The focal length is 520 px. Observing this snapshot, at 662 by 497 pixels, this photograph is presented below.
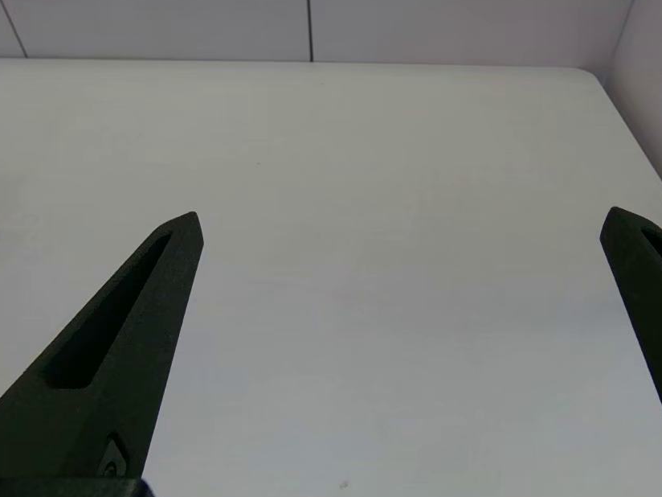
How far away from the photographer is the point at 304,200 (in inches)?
19.45

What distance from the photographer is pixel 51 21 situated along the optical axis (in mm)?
703

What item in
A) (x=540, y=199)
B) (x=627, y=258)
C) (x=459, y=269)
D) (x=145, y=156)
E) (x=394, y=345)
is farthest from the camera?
(x=145, y=156)

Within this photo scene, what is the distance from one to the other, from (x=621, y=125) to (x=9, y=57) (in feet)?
2.681

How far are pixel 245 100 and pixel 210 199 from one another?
20.1cm

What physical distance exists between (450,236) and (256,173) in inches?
8.13

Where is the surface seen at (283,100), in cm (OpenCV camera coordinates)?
(-5.9, -18.3, 64.4)

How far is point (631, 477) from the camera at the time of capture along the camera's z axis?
0.967ft

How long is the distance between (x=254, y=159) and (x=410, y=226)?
7.48 inches

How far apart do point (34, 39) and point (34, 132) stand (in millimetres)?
209

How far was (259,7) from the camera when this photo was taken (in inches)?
26.33

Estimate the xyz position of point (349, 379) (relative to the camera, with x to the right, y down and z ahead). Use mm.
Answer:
(12, 88, 351)

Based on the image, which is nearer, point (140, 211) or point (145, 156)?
point (140, 211)

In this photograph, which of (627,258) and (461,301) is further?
(461,301)

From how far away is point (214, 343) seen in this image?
37.6cm

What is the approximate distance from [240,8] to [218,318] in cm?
45.8

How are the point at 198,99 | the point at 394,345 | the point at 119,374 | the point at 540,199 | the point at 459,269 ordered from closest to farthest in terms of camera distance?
the point at 119,374 → the point at 394,345 → the point at 459,269 → the point at 540,199 → the point at 198,99

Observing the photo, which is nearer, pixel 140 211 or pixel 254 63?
pixel 140 211

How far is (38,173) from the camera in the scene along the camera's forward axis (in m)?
0.543

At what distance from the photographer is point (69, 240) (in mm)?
464

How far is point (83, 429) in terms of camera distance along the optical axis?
7.1 centimetres

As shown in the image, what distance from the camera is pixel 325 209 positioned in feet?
1.591

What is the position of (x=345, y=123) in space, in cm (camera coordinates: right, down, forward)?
(1.7, -14.4, 59.8)
